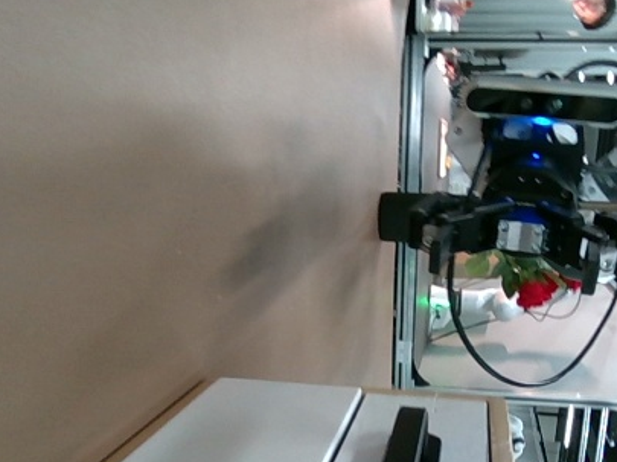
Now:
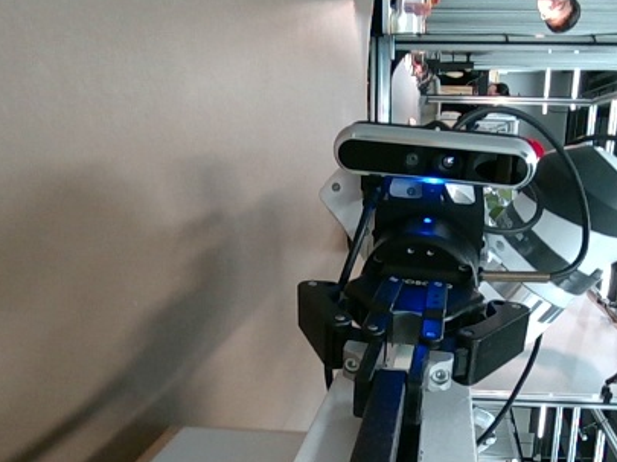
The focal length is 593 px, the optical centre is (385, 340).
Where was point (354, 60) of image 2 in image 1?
[389, 51]
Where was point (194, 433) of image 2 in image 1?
[234, 382]
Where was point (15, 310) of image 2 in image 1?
[78, 236]
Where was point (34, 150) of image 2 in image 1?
[98, 89]
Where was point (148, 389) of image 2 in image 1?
[192, 337]
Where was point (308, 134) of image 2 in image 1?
[344, 119]
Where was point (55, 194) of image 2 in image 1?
[115, 134]
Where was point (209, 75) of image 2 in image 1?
[254, 45]
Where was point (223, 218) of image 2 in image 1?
[263, 186]
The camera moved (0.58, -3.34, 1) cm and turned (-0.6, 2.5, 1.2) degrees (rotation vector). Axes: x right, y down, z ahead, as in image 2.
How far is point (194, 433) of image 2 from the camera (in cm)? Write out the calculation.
In image 1: (234, 382)
Lens distortion: small
Without the rotation = (234, 382) rotated by (0.6, -2.5, -1.2) degrees = (207, 380)
Parallax in y = 380 - 433 = -53 px
Pixels from centre = 380 - 340 = 40 px
Depth = (focal length · move down - pixels from centre · move ahead) / parallax = (593 · (-3.34) - 40 · 1) / (-53) = (-1980.62 - 40) / (-53) = -2020.62 / (-53) = 38.1 cm
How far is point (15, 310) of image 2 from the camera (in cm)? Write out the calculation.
In image 1: (78, 236)
Lens distortion: small
Without the rotation = (78, 236) rotated by (0.6, -2.5, -1.2) degrees = (42, 234)
Parallax in y = 234 - 310 = -76 px
Pixels from centre = 234 - 340 = -106 px
Depth = (focal length · move down - pixels from centre · move ahead) / parallax = (593 · (-3.34) - (-106) · 1) / (-76) = (-1980.62 - (-106)) / (-76) = -1874.62 / (-76) = 24.7 cm
